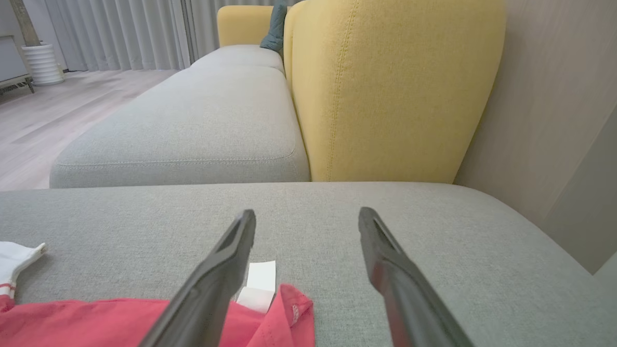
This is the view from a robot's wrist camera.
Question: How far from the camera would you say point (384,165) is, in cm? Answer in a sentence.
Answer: That's 50.9 centimeters.

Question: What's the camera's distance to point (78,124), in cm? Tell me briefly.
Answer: 161.7 centimeters.

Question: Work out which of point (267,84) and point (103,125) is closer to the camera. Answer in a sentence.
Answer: Point (103,125) is nearer the lens.

